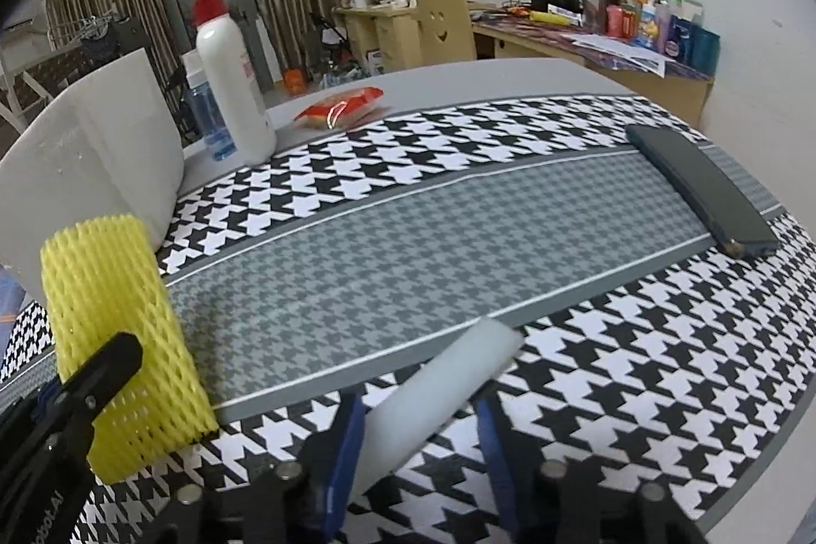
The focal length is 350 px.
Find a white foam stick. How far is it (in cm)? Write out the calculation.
Pixel: (426, 401)
Edge pixels: (404, 383), (443, 424)
Span in the image = sqrt((443 - 404)^2 + (424 - 383)^2) = 57 px
Physical span: about 2.1 cm
Depth = focal length * physical span / span in the image = 350 * 2.1 / 57 = 12.9 cm
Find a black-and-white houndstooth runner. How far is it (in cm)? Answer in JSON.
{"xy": [674, 376], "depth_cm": 12.5}
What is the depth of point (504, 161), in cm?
22.6
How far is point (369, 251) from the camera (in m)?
0.185
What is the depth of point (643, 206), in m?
0.190
